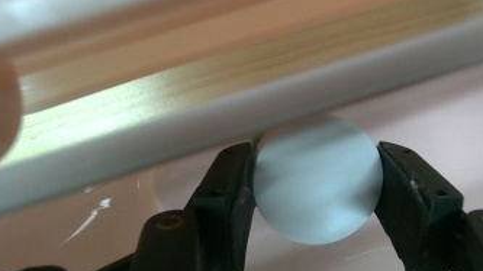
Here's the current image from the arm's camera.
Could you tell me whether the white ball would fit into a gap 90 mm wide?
Yes.
